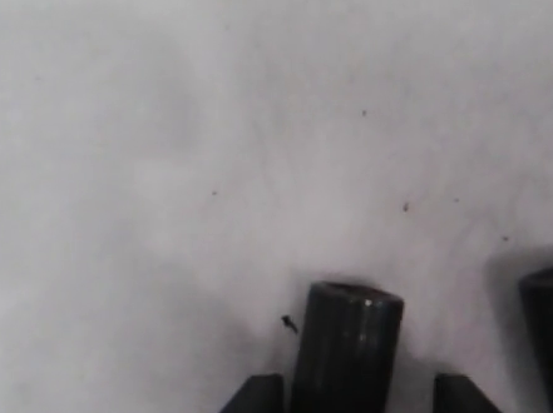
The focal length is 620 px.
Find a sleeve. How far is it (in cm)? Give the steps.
Position in the image: (341, 382)
Edges: (293, 376), (388, 393)
Size in the image = √((388 - 293)² + (393 - 376)²) = 97 px
True size ≈ 1.7 cm
Distance = focal length × true size / size in the image = 620 × 1.7 / 97 = 10.9 cm
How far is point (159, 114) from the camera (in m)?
0.117
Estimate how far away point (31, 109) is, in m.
0.117
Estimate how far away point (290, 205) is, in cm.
11.9
